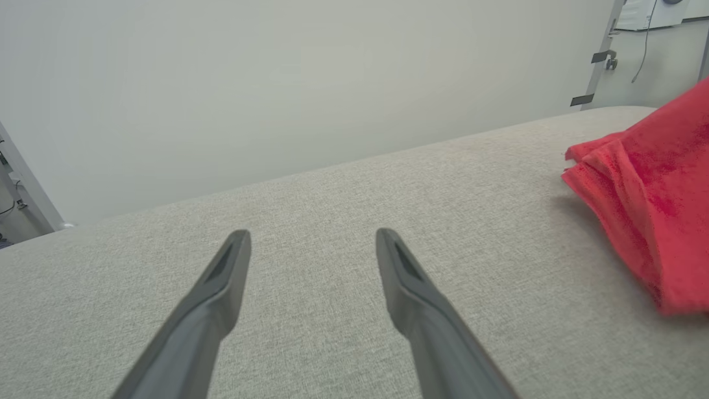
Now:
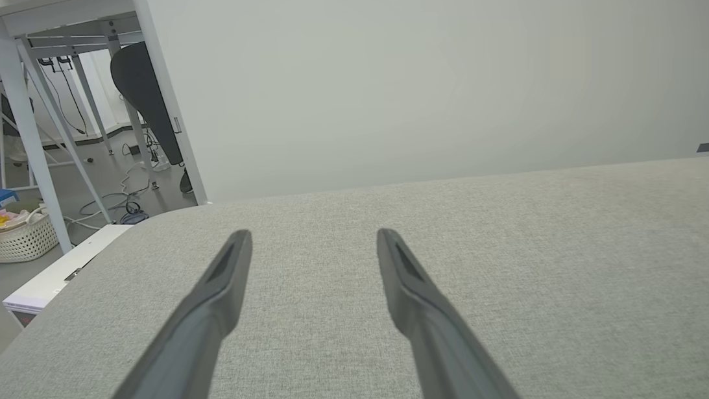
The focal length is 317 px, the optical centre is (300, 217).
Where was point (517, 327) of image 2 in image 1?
[417, 385]
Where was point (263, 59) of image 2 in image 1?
[93, 35]
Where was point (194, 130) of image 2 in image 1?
[22, 136]
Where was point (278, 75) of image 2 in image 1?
[119, 55]
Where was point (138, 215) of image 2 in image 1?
[0, 245]
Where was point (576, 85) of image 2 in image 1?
[454, 49]
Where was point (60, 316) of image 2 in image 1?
out of view
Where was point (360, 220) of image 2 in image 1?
[223, 239]
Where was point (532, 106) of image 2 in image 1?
[415, 74]
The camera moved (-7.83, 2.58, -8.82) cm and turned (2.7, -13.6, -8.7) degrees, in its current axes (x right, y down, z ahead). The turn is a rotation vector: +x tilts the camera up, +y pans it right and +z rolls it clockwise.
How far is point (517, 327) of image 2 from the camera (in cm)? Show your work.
In image 1: (417, 385)
Lens distortion: small
Corrected for the turn = (417, 385) rotated by (-2.7, 13.6, 8.7) degrees = (484, 451)
Disparity in y = 451 - 327 = 124 px
Pixels from centre = 451 - 217 = 234 px
Depth = (focal length * move down - pixels from centre * move ahead) / disparity = (317 * 2.58 - 234 * (-8.82)) / 124 = (817.86 - (-2063.88)) / 124 = 2881.74 / 124 = 23.2 cm
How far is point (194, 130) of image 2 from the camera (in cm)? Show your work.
In image 1: (22, 136)
Lens distortion: too large to triangulate
Depth: about 72.2 cm
